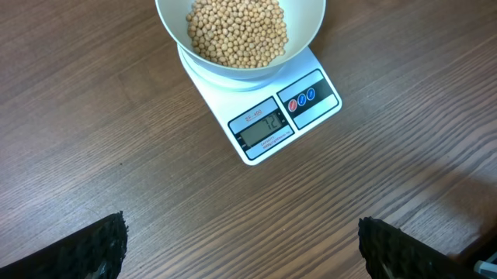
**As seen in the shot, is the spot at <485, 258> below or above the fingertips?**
In the shot, the spot at <485, 258> is below the fingertips.

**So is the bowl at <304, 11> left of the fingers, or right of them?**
Right, no doubt.

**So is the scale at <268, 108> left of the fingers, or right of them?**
Right, no doubt.

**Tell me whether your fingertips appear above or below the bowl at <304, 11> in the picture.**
The fingertips appear below the bowl at <304, 11> in the picture.

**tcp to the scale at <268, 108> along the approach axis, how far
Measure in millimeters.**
Roughly 230 millimeters ahead of the tips.

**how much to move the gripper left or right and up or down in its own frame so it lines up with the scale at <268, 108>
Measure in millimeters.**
You'd move 24 millimeters right and 31 millimeters down.

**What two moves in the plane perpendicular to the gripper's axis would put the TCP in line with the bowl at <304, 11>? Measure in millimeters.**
The gripper should go 62 millimeters right and 78 millimeters up.

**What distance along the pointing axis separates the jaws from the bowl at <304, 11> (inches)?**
Something like 9.6 inches.

